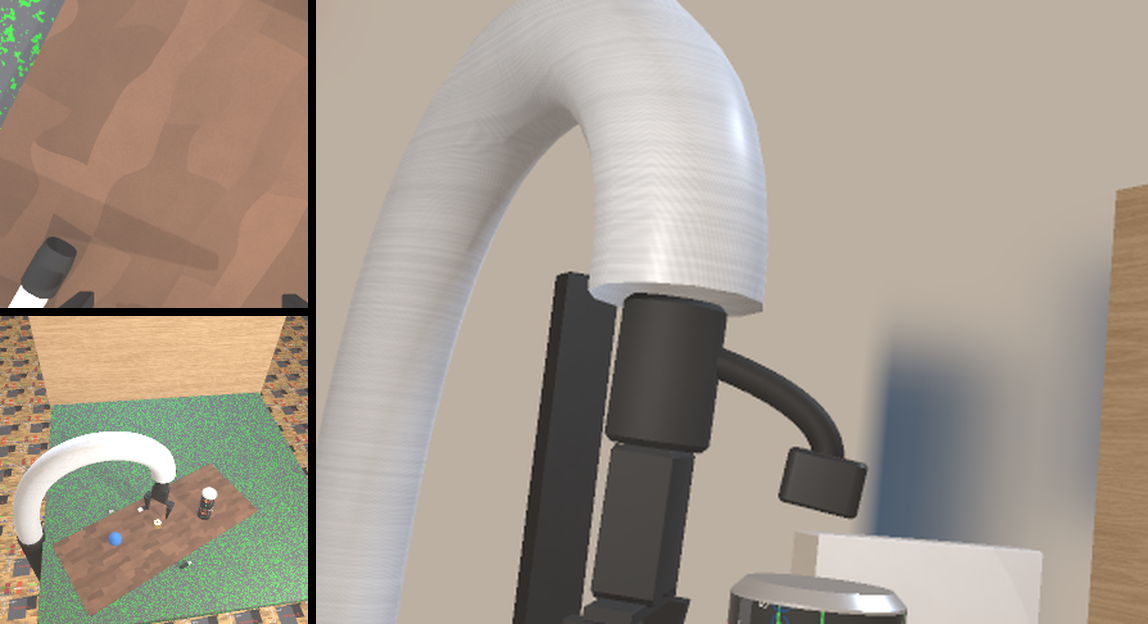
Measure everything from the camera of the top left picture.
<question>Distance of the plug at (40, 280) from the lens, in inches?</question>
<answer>I'd estimate 6.0 in.</answer>
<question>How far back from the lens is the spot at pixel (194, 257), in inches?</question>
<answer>I'd estimate 6.2 in.</answer>
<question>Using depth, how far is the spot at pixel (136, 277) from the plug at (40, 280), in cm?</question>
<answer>About 3.7 cm.</answer>
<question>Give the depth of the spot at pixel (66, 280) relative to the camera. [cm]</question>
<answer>16.4 cm.</answer>
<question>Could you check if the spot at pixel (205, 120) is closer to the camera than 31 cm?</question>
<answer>yes</answer>
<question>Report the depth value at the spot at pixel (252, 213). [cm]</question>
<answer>Somewhere near 15.1 cm.</answer>
